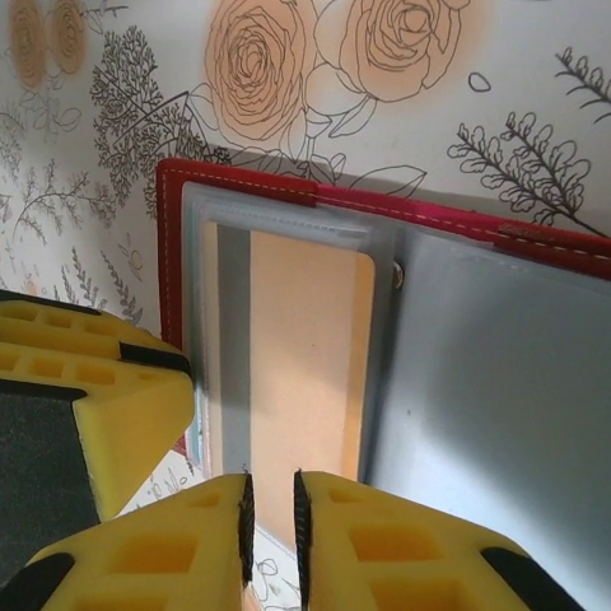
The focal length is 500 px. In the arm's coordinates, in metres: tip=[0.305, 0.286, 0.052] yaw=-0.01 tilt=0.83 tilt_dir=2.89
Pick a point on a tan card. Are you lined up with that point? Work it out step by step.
Tan card: pixel (297, 357)
Where the gripper would land if it went straight down: (371, 435)
Error right in the image ≈ -0.020 m
Error up in the image ≈ 0.015 m
Image right, in the arm's axes = (cos(yaw), sin(yaw)) = (cos(-0.01), sin(-0.01)) = (1.000, -0.010)
Image up, in the arm's axes = (-sin(yaw), cos(yaw)) = (0.010, 1.000)
Move = error right × image right + error up × image up = -0.020 × (1.000, -0.010) + 0.015 × (0.010, 1.000) = (-0.020, 0.015) m
Target = tip + move = (0.305, 0.286) + (-0.020, 0.015) = (0.285, 0.301) m
Distance to move = √((-0.020)² + 0.015²) = 0.025 m
Lined up (within 0.02 m)? 0.025 ≥ 0.02, so no
